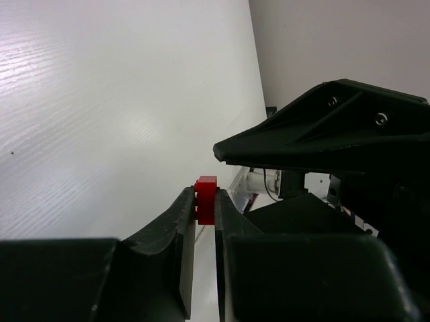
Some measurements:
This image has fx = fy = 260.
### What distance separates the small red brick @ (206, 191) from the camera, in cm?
13.8 cm

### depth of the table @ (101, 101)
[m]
0.295 m

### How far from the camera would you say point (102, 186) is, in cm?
29.9 cm

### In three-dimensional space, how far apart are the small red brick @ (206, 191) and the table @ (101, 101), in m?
0.218 m

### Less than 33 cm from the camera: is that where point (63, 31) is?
Yes

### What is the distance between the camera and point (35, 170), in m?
0.237 m

